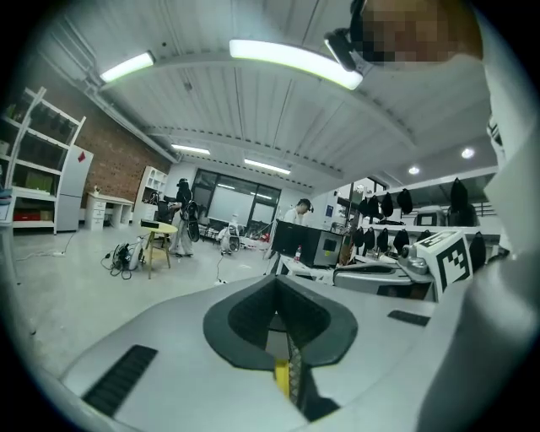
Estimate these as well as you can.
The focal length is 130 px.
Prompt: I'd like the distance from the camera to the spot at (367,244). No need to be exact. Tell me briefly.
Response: The spot at (367,244) is at a depth of 131 cm.

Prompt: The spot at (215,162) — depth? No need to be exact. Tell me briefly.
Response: The camera sees the spot at (215,162) at a depth of 443 cm.

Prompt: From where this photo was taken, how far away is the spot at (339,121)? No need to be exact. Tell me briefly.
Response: Measured from the camera, the spot at (339,121) is 156 cm away.

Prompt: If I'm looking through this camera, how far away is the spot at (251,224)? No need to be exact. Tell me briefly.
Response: From the viewpoint of this photo, the spot at (251,224) is 464 cm away.

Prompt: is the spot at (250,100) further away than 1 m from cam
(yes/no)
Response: Yes

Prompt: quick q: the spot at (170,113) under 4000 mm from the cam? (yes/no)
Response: Yes

